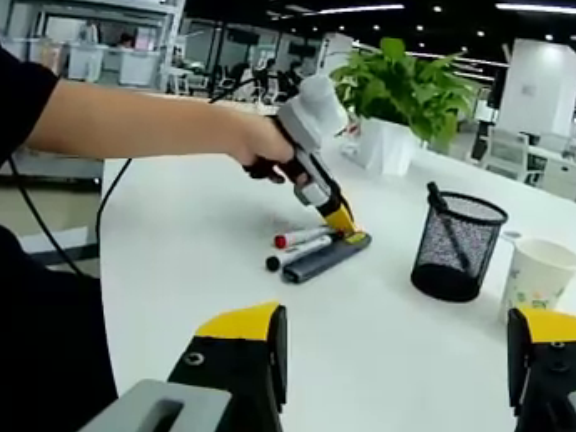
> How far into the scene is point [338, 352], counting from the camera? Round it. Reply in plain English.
The camera is separated from point [338, 352] by 26 centimetres.
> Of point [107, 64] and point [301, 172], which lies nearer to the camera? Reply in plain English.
Between point [301, 172] and point [107, 64], the nearer to the camera turns out to be point [301, 172].
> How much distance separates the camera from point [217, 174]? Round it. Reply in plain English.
The depth at point [217, 174] is 62 centimetres.
